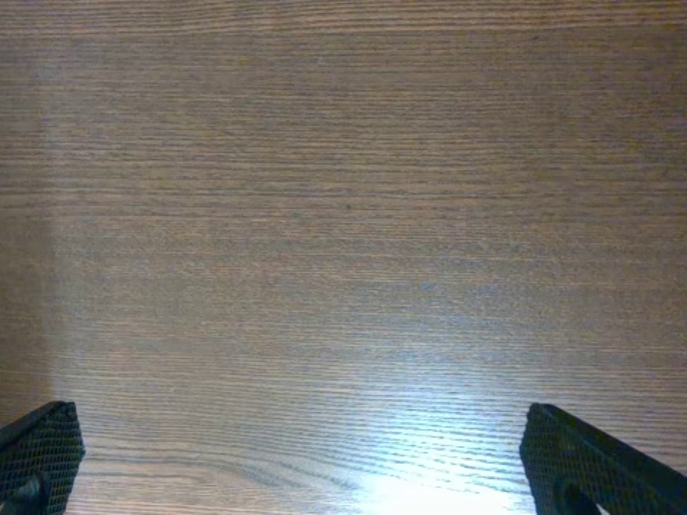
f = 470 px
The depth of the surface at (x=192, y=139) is 26 cm.
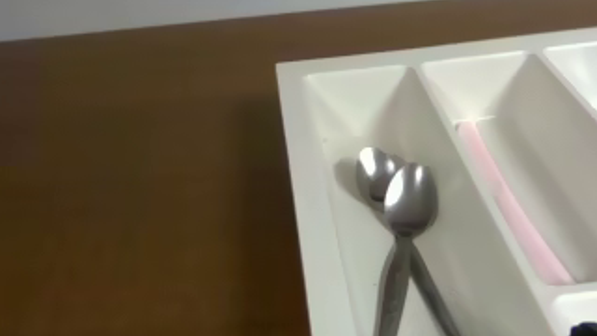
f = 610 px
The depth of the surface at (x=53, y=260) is 36 cm.
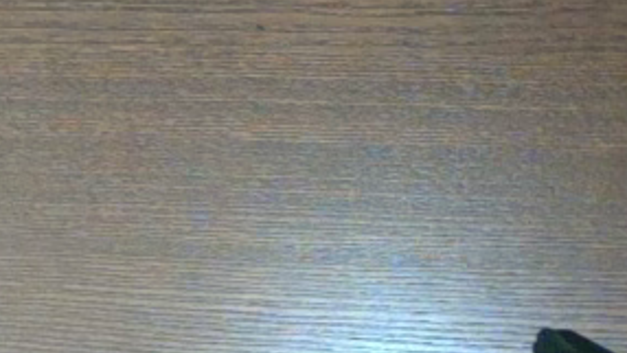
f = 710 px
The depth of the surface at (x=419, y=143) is 28 cm.
